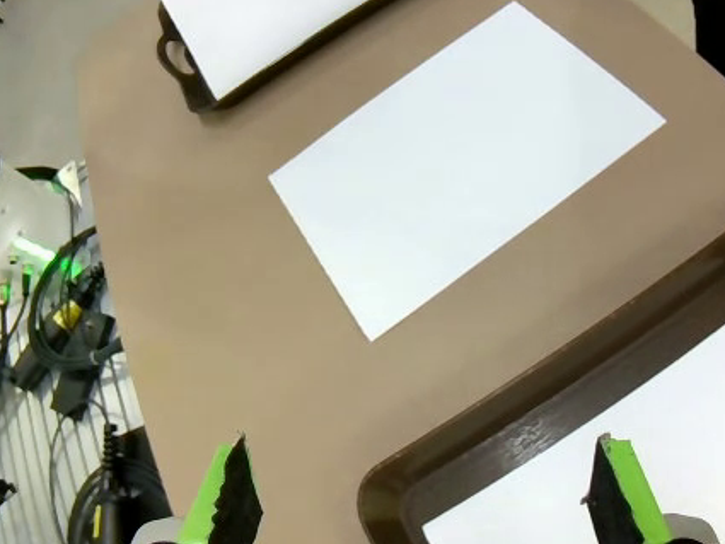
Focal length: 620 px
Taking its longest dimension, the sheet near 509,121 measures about 30 centimetres.
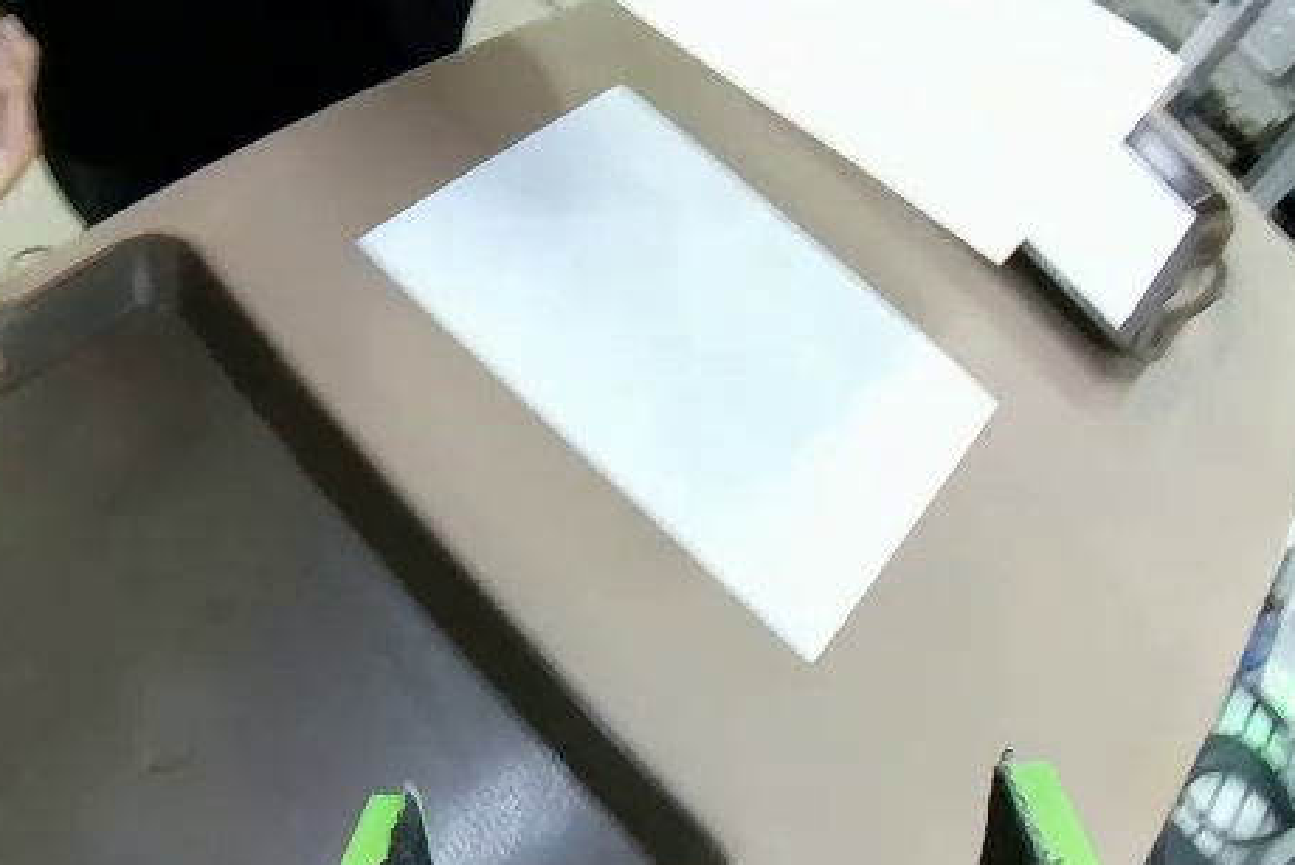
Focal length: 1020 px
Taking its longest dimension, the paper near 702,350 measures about 30 centimetres.
